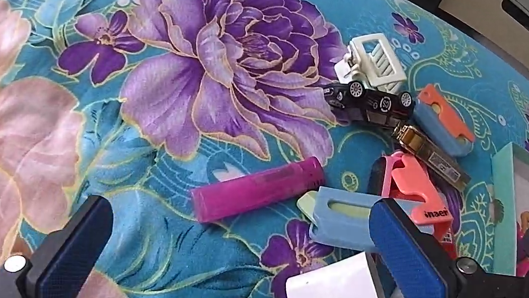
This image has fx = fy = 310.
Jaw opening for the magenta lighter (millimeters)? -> I'd estimate 19 millimetres.
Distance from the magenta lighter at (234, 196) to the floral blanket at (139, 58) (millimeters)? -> Just about 125 millimetres.
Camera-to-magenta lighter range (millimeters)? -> 166 millimetres from the camera.
